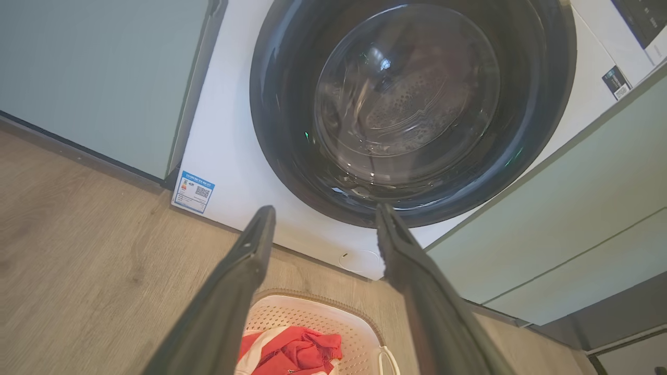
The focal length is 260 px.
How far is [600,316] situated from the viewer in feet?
3.277

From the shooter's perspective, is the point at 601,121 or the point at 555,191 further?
the point at 555,191

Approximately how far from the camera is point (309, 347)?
0.498 meters

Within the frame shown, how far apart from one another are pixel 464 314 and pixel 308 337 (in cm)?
54.5

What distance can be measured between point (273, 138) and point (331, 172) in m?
0.126

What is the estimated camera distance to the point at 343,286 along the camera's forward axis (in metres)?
0.729

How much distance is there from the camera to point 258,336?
1.583 ft

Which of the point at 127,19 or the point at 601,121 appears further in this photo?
the point at 601,121

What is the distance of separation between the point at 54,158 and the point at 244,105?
0.496m

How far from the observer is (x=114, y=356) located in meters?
0.385

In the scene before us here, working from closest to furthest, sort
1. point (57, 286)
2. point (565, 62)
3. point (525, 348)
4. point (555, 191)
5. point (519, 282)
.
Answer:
1. point (565, 62)
2. point (57, 286)
3. point (555, 191)
4. point (519, 282)
5. point (525, 348)

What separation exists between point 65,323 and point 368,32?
649 mm

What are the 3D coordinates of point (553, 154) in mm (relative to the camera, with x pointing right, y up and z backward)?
(434, 51, -489)

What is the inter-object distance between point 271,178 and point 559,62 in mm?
498

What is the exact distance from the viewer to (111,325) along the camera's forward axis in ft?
1.344

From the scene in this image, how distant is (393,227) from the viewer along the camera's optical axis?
93 mm

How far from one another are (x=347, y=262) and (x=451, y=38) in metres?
0.568

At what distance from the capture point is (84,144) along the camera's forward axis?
50.0cm

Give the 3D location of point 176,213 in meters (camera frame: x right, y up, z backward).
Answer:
(-0.374, -0.081, -0.611)

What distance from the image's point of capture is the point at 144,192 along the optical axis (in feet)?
1.978

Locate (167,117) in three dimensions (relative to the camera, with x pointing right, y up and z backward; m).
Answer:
(-0.295, 0.112, -0.452)

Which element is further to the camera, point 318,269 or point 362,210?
point 318,269

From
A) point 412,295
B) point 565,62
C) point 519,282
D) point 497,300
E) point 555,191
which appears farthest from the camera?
point 497,300
